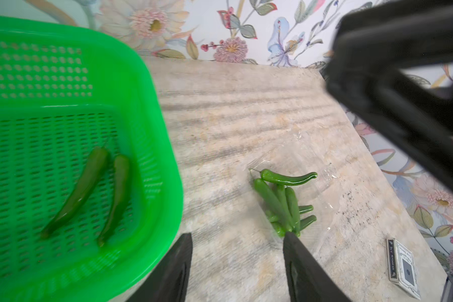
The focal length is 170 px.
Left/right direction to push the topmost glossy small green pepper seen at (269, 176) to the green basket seen at (79, 100): left.
The answer for where the topmost glossy small green pepper is vertically in the image relative to the green basket seen at (79, 100) is down.
